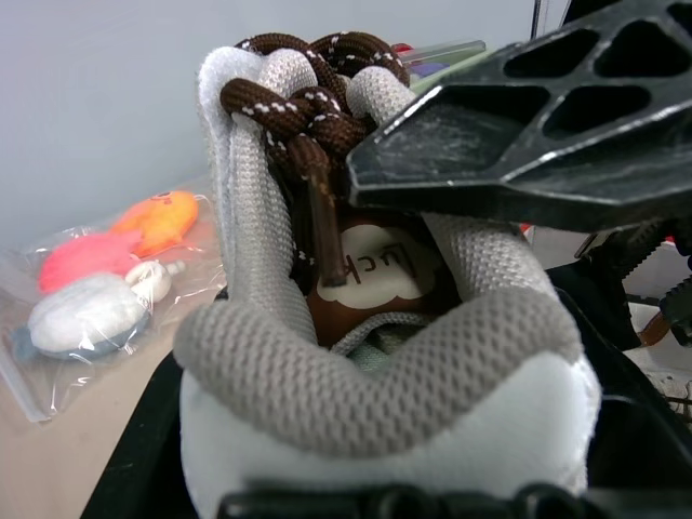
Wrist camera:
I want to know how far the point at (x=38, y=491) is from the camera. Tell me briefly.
0.253 meters.

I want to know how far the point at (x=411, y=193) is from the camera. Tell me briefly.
0.060 meters.

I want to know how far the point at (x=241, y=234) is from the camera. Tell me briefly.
0.071 meters.

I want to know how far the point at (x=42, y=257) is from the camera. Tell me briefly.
0.419 meters.

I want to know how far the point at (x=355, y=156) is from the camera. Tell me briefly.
0.066 meters.

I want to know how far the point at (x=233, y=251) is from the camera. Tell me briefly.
0.072 meters.

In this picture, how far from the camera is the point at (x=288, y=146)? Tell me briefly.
Looks like 0.073 meters.

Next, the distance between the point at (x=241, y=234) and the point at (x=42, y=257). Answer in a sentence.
That's roughly 0.448 meters.

